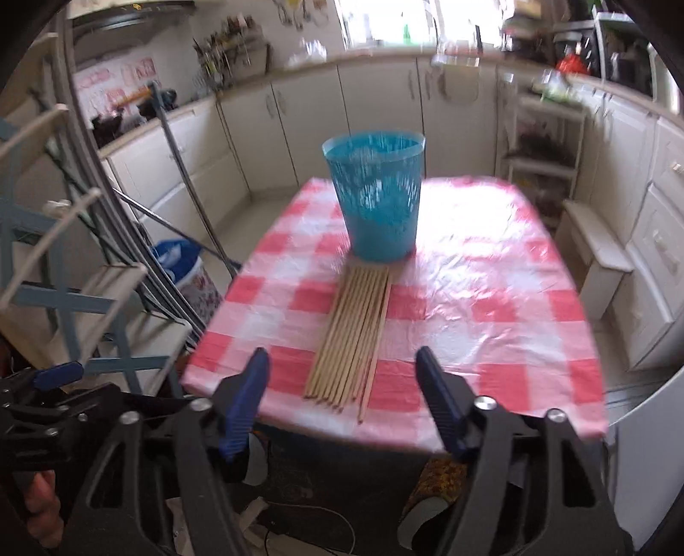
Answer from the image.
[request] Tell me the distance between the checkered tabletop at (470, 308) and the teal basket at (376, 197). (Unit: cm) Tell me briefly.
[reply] About 16.4 cm apart.
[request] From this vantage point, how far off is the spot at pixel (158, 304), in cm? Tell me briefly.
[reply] Around 49.3 cm.
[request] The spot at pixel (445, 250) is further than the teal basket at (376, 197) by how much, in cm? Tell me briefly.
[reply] by 5.0 cm
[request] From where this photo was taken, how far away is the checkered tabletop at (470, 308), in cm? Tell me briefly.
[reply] 26.7 cm.
